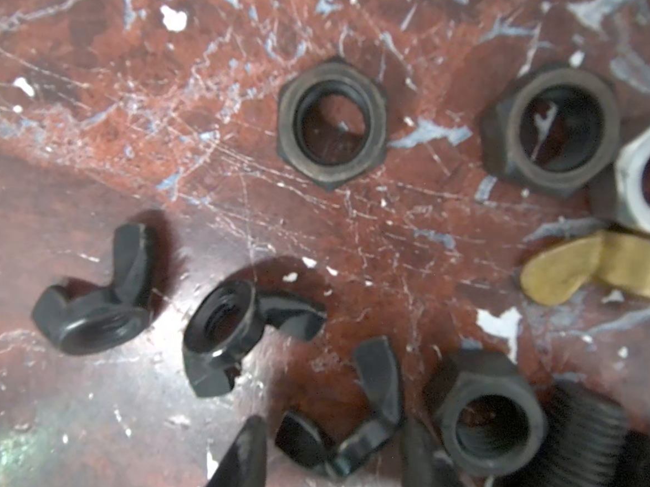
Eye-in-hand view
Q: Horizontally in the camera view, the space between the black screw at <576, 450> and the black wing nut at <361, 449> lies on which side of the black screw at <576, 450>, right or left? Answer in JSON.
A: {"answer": "left"}
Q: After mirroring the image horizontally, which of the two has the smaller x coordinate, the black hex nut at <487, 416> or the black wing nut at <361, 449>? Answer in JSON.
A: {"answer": "the black hex nut"}
